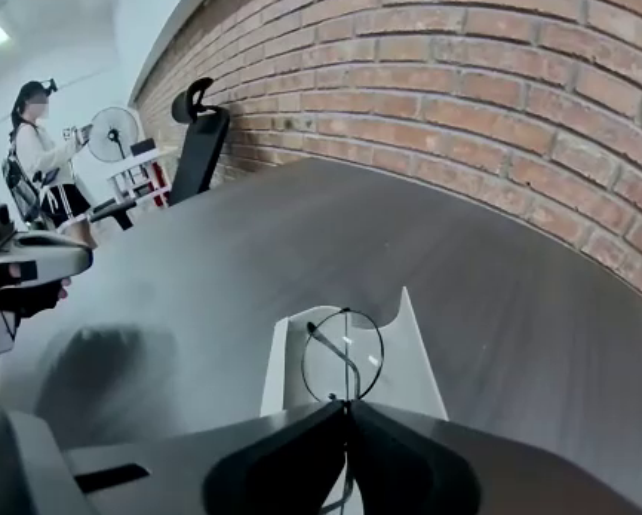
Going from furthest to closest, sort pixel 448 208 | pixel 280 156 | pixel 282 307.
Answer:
pixel 280 156, pixel 448 208, pixel 282 307

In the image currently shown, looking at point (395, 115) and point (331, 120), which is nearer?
point (395, 115)

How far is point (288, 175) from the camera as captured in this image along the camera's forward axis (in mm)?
511

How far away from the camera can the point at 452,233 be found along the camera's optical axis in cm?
28.7

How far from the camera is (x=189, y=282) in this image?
0.240 metres

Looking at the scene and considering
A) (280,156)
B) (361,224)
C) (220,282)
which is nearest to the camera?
(220,282)

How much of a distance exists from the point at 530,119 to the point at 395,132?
26.3 cm

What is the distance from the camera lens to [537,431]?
83mm

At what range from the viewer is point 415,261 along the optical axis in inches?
9.43

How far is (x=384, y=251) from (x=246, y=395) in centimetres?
20.5

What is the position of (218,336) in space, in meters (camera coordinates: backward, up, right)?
(-0.179, -0.064, -0.089)

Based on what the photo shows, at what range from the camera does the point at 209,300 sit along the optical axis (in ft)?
0.702

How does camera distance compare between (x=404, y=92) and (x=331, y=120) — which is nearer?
(x=404, y=92)

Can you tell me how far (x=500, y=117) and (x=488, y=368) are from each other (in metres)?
0.402

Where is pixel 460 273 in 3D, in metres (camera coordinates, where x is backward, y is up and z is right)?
(-0.219, -0.014, 0.153)

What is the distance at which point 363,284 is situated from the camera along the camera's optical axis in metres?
0.216

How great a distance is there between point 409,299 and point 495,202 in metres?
0.323

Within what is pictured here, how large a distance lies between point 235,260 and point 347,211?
7.13 inches

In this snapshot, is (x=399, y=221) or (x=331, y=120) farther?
(x=331, y=120)

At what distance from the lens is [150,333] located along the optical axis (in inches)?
7.31

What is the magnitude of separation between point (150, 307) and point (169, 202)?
103.1 cm

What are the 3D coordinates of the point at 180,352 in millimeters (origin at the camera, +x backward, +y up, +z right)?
(-167, -76, -123)

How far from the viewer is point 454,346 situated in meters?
0.151
